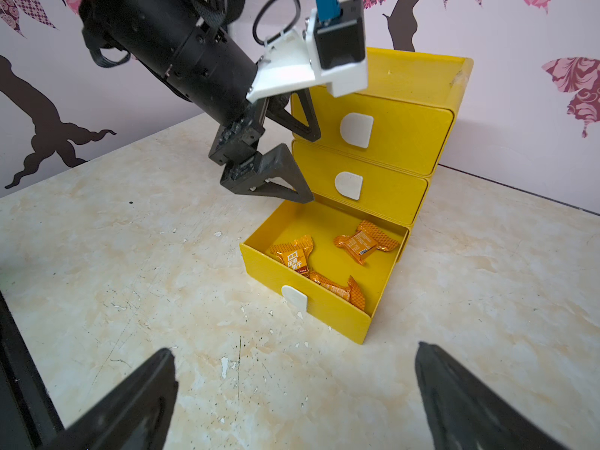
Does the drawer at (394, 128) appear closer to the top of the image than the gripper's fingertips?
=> Yep.
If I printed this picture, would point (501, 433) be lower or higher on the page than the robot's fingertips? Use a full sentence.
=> Point (501, 433) is lower in the picture.
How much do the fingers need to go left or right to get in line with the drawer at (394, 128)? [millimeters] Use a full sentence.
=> To line the gripper up with the drawer at (394, 128), it needs to move 105 mm to the right.
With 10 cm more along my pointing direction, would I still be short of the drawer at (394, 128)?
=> Yep.
